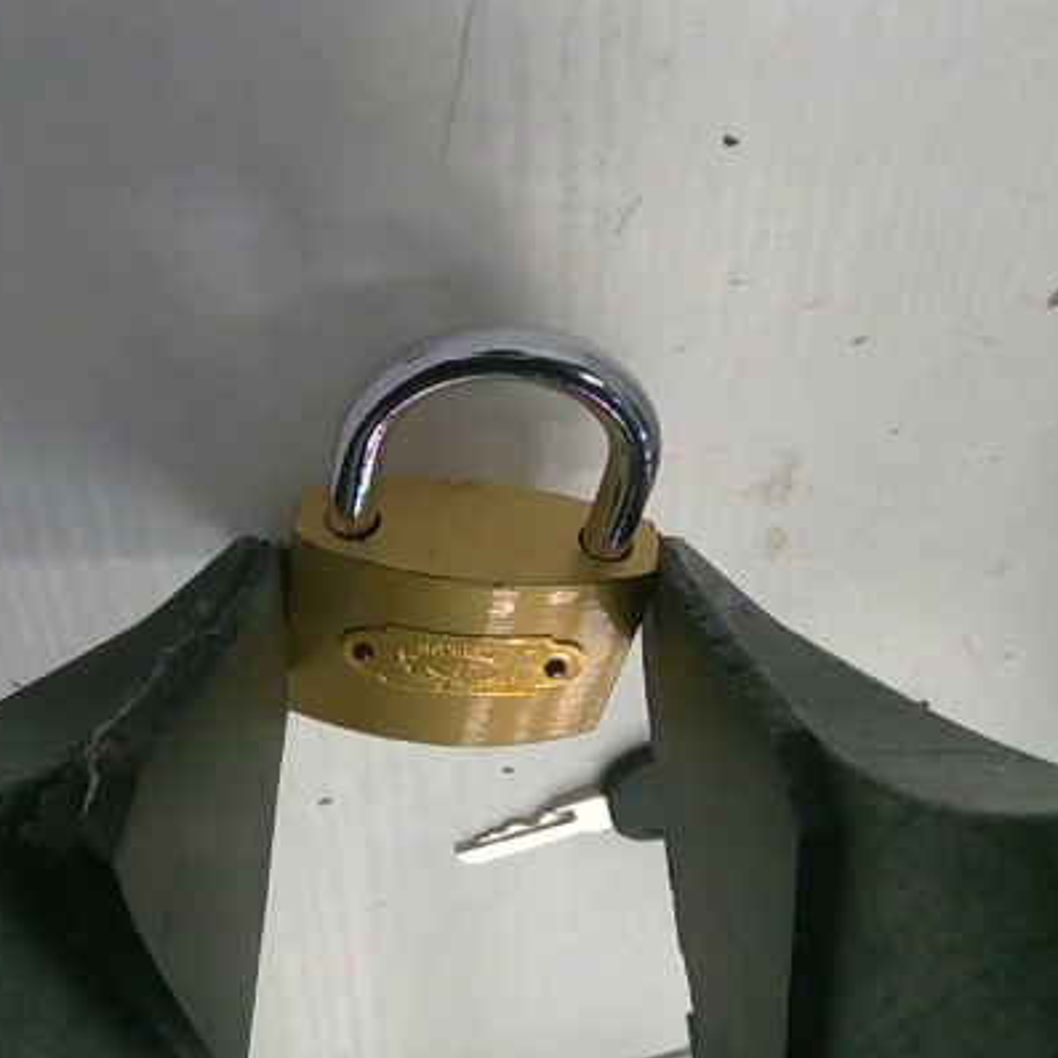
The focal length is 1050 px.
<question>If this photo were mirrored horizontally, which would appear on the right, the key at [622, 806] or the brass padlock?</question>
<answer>The brass padlock.</answer>
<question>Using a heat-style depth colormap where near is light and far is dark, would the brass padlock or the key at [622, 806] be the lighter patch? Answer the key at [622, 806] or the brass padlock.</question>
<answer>The brass padlock.</answer>
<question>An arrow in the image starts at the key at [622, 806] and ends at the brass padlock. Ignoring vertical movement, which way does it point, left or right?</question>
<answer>Left.</answer>
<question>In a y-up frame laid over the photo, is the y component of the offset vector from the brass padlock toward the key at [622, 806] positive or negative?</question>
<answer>Negative.</answer>
